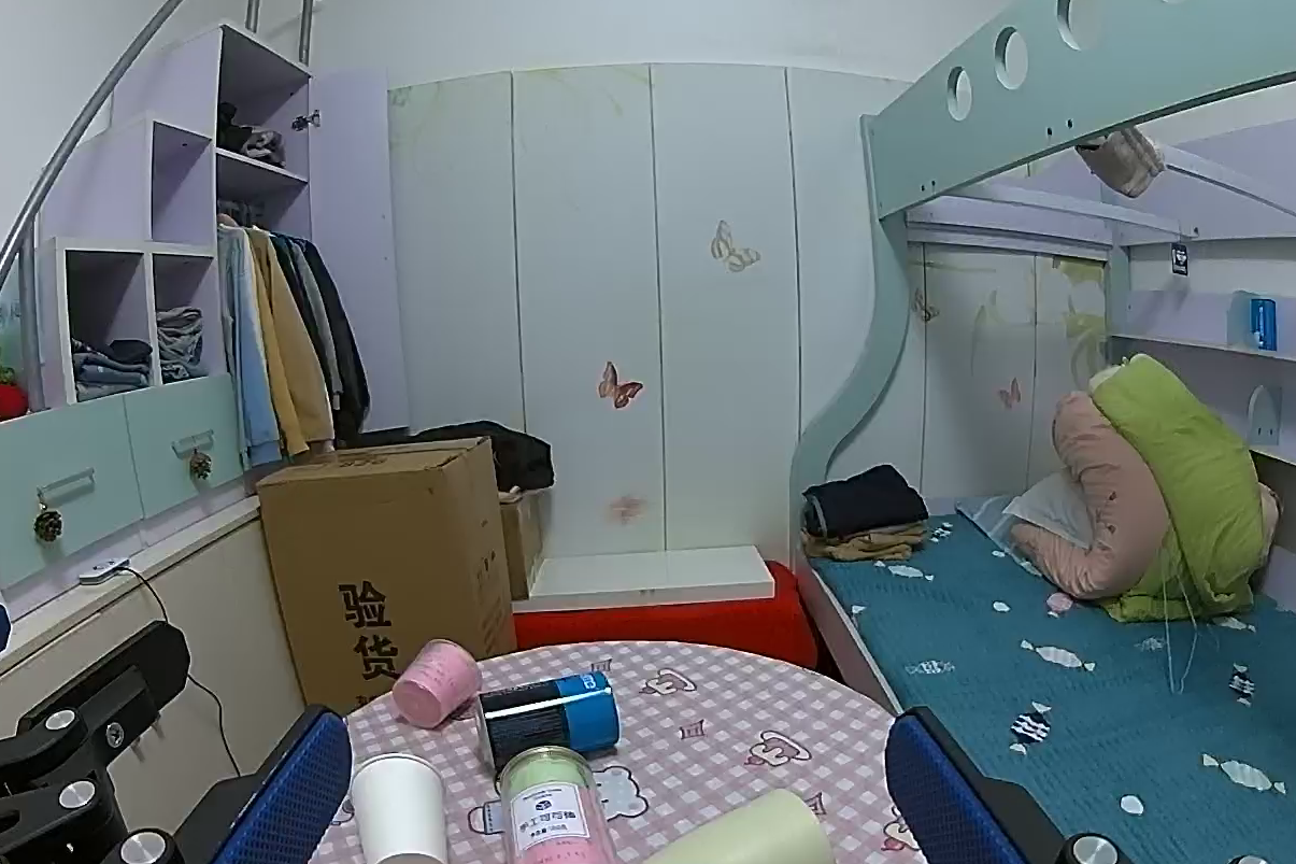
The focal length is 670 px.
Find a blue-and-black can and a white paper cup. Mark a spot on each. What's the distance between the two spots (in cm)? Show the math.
Blue-and-black can: at (568, 711), depth ≈ 51.9 cm
White paper cup: at (395, 790), depth ≈ 41.0 cm
Offset across the image ≈ 11.6 cm
Depth offset = 51.9 - 41.0 = 10.9 cm
Distance = √(offset across the image² + depth offset²) = √(11.6² + 10.9²) = 15.9 cm
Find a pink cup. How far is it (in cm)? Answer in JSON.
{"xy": [442, 678], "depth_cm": 59.5}
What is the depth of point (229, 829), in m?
0.074
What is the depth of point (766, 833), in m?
0.337
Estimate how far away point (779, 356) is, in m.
1.819
